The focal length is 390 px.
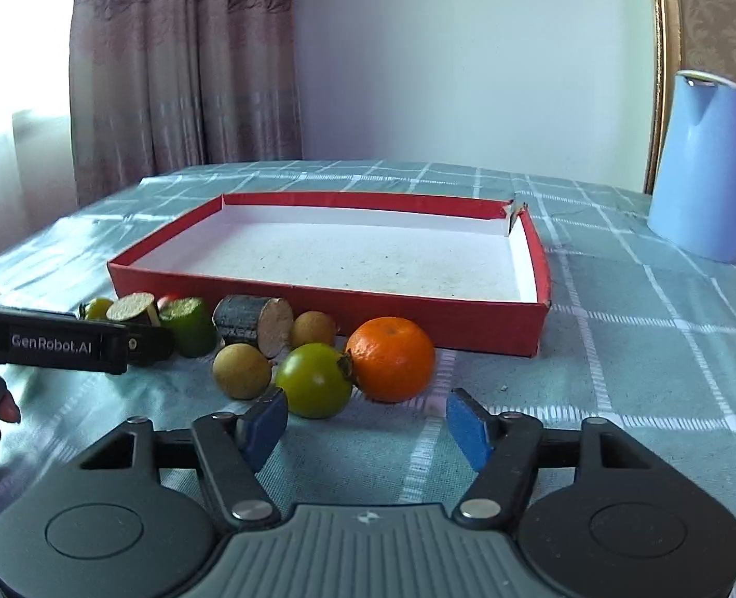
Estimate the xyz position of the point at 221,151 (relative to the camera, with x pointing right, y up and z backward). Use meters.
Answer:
(-0.459, 0.463, -1.101)

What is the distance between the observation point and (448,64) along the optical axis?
1019mm

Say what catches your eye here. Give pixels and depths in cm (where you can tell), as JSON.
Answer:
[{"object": "blue kettle", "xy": [701, 164]}, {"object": "red box", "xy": [475, 320], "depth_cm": 20.9}, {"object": "orange", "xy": [390, 359], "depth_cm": 17.0}]

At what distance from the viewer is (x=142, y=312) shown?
0.650 feet

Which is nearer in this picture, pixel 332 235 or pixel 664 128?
pixel 332 235

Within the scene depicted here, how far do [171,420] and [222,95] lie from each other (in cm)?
115.5

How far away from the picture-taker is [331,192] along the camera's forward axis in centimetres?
39.9

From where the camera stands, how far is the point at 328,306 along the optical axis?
22.5 centimetres

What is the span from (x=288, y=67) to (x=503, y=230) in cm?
128.4

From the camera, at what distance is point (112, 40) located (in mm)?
727

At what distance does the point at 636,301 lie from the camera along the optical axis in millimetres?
255

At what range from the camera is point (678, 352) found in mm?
198

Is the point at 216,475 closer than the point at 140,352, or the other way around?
the point at 216,475

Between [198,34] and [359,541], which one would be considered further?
[198,34]

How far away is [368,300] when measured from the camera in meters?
0.218

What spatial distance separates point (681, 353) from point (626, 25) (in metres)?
1.034

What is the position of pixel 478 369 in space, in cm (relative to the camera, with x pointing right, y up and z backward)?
(6.0, -3.8, -20.2)

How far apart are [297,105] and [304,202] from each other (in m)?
1.152
